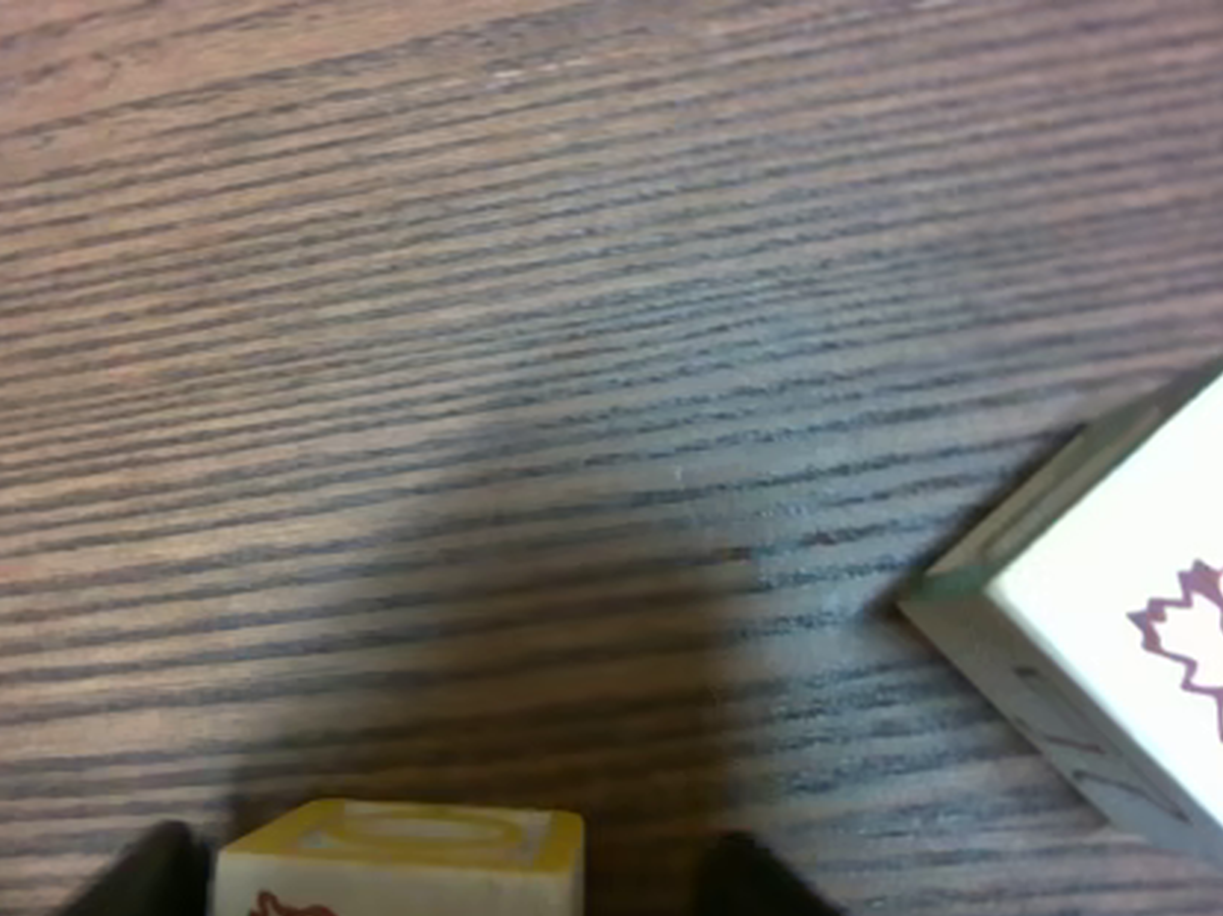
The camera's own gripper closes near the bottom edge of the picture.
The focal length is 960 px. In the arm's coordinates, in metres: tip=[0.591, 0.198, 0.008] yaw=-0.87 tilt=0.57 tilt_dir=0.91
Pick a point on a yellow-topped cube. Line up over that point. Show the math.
Yellow-topped cube: at (399, 908)
Where the gripper would land: (475, 876)
Gap right in the image: about -0.004 m
Gap up in the image: about 0.002 m
Image right, in the arm's axes = (cos(yaw), sin(yaw)) = (cos(-0.87), sin(-0.87)) = (0.645, -0.764)
Image up, in the arm's axes = (-sin(yaw), cos(yaw)) = (0.764, 0.645)
Move = gap right * image right + gap up * image up = -0.004 * (0.645, -0.764) + 0.002 * (0.764, 0.645) = (-0.001, 0.004) m
New position = tip + move = (0.591, 0.198) + (-0.001, 0.004) = (0.590, 0.202) m
Length of the move = sqrt((-0.001)^2 + 0.004^2) = 0.004 m
Lined up already (within 0.02 m)? 0.004 < 0.02, so yes
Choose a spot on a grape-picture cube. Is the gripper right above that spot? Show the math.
Grape-picture cube: at (1177, 608)
Where the gripper would land: (475, 876)
Gap right in the image: about 0.056 m
Gap up in the image: about 0.026 m
Image right, in the arm's axes = (cos(yaw), sin(yaw)) = (cos(-0.87), sin(-0.87)) = (0.645, -0.764)
Image up, in the arm's axes = (-sin(yaw), cos(yaw)) = (0.764, 0.645)
Move = gap right * image right + gap up * image up = 0.056 * (0.645, -0.764) + 0.026 * (0.764, 0.645) = (0.056, -0.026) m
New position = tip + move = (0.591, 0.198) + (0.056, -0.026) = (0.647, 0.172) m
Length of the move = sqrt(0.056^2 + (-0.026)^2) = 0.062 m
Lined up (within 0.02 m)? 0.062 >= 0.02, so no
